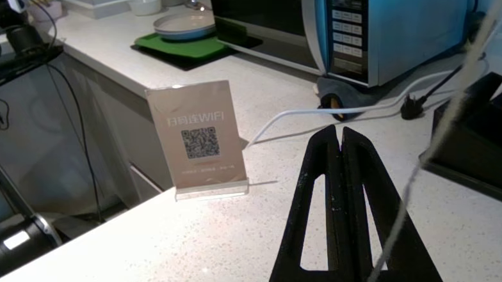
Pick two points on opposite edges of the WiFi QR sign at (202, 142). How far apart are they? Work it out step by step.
True size ≈ 4.4 cm
Edges: (184, 145), (218, 140)
Size in pixels = sqrt((218 - 184)^2 + (145 - 140)^2) = 34 px
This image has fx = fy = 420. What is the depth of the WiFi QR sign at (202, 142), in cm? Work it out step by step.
Distance = focal length * true size / size in pixels = 420 * 4.4 / 34 = 54.4 cm
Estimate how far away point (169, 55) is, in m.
1.058
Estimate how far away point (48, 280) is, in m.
0.469
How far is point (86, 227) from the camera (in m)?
1.459
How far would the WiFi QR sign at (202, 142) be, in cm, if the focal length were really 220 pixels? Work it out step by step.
Distance = focal length * true size / size in pixels = 220 * 4.4 / 34 = 28.5 cm
